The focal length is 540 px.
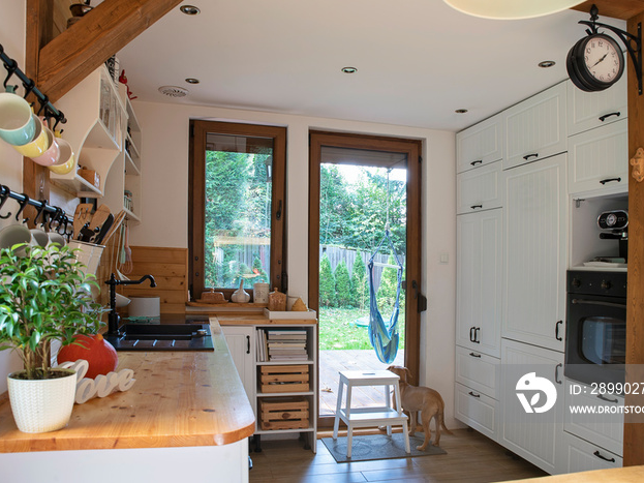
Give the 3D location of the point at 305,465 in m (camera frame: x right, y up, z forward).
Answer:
(-0.10, -1.43, 3.42)

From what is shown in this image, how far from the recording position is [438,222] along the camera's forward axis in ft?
14.2

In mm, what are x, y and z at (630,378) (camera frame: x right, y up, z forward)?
(1228, -544, 2120)

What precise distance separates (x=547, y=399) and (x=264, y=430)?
1799 millimetres

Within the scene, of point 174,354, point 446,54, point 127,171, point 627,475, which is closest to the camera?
point 627,475

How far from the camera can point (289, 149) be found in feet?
13.3

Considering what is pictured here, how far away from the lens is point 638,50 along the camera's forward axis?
2.17 meters

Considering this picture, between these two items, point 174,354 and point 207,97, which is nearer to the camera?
point 174,354

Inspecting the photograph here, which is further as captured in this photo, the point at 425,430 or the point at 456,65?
the point at 425,430

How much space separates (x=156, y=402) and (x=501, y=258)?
2.78m

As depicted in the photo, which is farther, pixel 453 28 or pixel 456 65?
pixel 456 65

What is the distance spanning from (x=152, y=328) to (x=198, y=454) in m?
1.89

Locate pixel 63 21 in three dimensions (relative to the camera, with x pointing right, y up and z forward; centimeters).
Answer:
(-99, 84, 207)

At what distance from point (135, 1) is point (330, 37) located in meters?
1.21

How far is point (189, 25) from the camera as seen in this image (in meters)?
2.53

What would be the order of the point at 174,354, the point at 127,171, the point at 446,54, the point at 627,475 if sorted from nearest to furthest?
the point at 627,475, the point at 174,354, the point at 446,54, the point at 127,171

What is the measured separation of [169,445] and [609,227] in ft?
8.18

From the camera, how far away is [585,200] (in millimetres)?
3041

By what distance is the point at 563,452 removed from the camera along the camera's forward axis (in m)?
3.00

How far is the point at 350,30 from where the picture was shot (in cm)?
255

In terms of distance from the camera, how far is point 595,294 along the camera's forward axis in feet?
9.11

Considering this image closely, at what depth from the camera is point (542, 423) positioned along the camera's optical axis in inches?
125

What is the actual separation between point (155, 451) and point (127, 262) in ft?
7.49
